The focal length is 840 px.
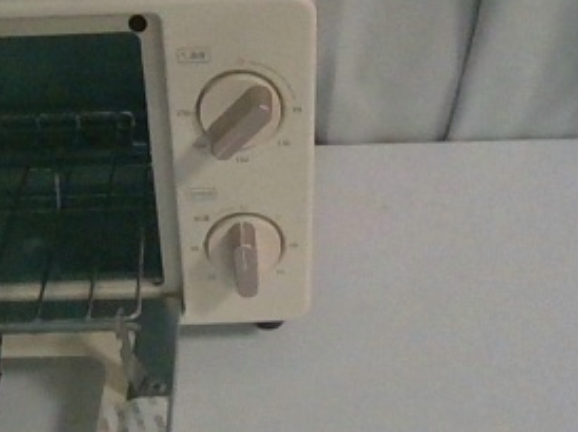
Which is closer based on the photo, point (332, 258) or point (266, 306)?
point (266, 306)

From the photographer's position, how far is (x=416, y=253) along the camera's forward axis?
49.9 centimetres

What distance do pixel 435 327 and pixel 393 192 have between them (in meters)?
0.117

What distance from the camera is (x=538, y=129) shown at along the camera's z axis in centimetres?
59.4

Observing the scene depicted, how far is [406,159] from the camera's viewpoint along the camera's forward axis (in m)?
0.574

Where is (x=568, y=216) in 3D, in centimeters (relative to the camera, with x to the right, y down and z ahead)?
(17.0, -0.1, 53.1)

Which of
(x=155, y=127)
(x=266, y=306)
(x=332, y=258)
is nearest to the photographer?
(x=155, y=127)

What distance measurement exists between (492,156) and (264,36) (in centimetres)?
28.8

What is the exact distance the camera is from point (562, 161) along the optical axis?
57.5 centimetres

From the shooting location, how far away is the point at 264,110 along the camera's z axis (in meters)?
0.339

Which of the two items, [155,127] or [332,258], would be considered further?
[332,258]

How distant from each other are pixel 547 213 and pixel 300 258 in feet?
0.672

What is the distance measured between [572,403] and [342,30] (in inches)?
10.07

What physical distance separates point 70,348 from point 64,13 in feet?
0.590

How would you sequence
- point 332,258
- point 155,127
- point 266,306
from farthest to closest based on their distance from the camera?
point 332,258 > point 266,306 > point 155,127

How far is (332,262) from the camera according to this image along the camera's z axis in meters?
0.491

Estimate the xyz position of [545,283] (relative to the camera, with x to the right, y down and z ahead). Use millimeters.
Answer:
(141, 36, 483)

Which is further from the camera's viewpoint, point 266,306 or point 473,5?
point 473,5

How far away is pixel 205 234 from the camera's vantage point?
39.0cm

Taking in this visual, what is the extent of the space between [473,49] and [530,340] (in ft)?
0.645

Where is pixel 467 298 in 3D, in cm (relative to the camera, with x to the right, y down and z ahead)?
(9.6, 4.3, 47.2)

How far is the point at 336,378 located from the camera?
1.389 feet

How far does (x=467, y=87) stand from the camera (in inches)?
22.11
